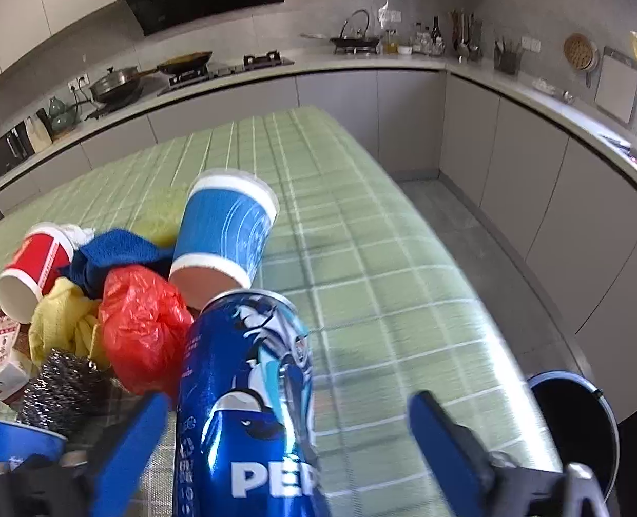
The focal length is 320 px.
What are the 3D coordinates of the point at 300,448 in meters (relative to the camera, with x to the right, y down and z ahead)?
(-0.005, 0.065, 0.095)

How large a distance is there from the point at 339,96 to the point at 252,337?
5.498 feet

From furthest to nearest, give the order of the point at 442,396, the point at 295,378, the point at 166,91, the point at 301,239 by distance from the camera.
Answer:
the point at 166,91 > the point at 301,239 > the point at 442,396 > the point at 295,378

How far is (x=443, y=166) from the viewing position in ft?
6.174

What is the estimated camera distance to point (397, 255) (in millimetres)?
237

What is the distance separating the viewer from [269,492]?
0.077m

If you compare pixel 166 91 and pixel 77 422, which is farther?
pixel 166 91

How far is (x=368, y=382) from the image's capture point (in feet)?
0.539

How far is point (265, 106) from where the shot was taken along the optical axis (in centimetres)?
147.0

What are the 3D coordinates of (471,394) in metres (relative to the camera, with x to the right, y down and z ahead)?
(0.089, 0.073, 0.152)

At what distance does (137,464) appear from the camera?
0.069 m

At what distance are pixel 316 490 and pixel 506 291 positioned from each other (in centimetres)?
148.3

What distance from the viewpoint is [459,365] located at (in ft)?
0.544

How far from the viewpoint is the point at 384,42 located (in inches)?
66.67

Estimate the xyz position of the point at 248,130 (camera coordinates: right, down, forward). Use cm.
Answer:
(-10.9, -21.6, 48.5)

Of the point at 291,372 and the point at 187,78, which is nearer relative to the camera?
the point at 291,372

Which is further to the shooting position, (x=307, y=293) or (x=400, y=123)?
(x=400, y=123)

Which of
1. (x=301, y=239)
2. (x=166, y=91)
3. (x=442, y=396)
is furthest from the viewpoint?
(x=166, y=91)

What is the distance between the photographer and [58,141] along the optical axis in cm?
131.4

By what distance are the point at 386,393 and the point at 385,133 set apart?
1.792 m

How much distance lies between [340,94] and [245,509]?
174.0cm

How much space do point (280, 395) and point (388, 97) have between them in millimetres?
1791

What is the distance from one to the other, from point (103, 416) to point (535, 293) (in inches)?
63.59
